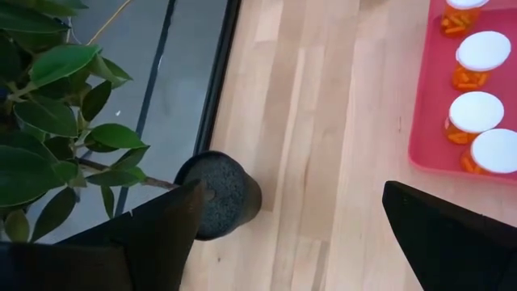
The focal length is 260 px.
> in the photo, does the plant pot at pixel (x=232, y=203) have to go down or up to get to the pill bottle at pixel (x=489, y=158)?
up
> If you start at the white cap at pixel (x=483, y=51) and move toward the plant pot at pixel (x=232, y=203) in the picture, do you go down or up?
down
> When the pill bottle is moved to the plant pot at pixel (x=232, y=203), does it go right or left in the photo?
left
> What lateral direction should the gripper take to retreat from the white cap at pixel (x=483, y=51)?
left
